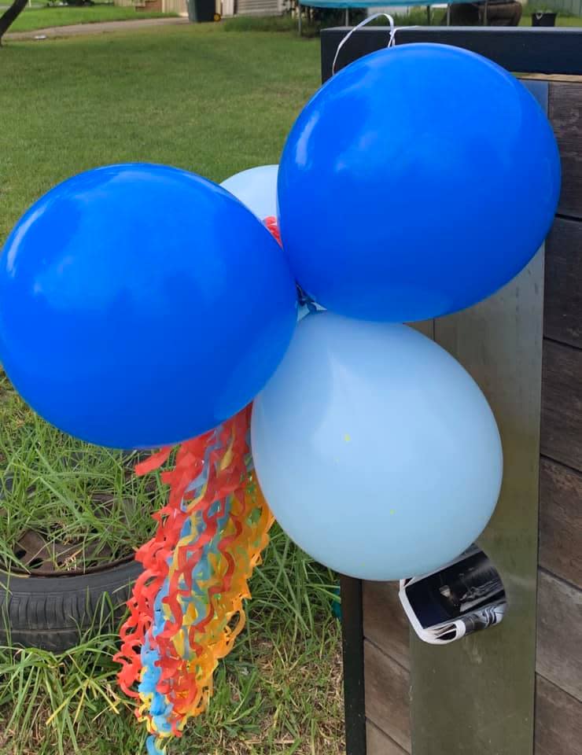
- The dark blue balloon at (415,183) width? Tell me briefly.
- Roughly 0.25 m.
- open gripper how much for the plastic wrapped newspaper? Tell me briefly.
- Just about 0.08 m.
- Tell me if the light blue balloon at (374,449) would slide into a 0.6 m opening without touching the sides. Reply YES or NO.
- YES
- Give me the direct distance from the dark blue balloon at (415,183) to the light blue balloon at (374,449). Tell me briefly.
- 0.25 m
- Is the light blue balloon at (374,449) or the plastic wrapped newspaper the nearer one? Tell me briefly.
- Going with the light blue balloon.
